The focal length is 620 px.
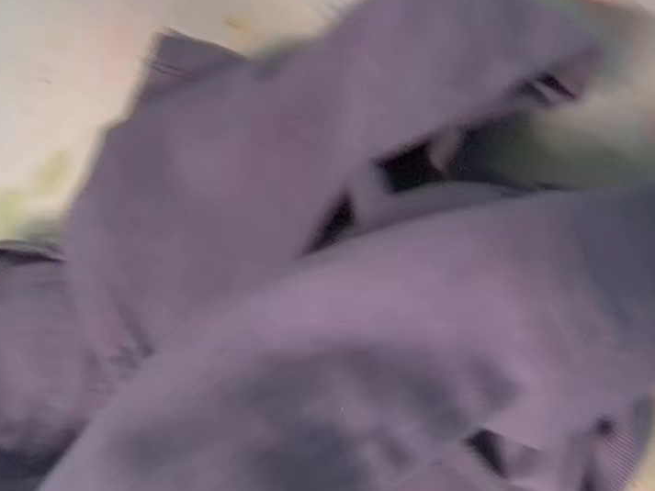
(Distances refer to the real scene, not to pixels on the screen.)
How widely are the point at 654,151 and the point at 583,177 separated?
37mm

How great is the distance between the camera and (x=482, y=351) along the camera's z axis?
0.194 metres

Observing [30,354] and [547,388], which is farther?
[30,354]

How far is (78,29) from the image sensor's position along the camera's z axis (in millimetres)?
408

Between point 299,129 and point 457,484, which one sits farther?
point 299,129

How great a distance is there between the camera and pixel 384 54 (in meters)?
0.271

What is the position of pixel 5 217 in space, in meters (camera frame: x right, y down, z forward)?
(-0.180, -0.017, 0.401)

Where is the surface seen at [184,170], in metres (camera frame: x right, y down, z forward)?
(-0.066, -0.035, 0.321)

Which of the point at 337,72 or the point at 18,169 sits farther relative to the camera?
the point at 18,169

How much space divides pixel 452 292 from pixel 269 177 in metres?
0.131

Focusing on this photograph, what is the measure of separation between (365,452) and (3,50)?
1.160ft

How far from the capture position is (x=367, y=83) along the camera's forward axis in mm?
272

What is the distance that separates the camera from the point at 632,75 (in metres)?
0.294

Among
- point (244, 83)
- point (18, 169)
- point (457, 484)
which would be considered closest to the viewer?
point (457, 484)

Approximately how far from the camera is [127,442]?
225 mm

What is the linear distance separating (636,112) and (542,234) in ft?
0.488

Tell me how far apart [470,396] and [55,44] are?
0.341 m

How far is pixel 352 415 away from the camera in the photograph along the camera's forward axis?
0.661 feet

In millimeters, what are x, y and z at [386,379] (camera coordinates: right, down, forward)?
(21, 40, 201)

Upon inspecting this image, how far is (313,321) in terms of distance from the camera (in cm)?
21.1

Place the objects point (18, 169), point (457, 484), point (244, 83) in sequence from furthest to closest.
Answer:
point (18, 169) → point (244, 83) → point (457, 484)

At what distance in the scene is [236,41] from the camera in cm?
37.1

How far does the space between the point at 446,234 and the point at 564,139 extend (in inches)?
5.59
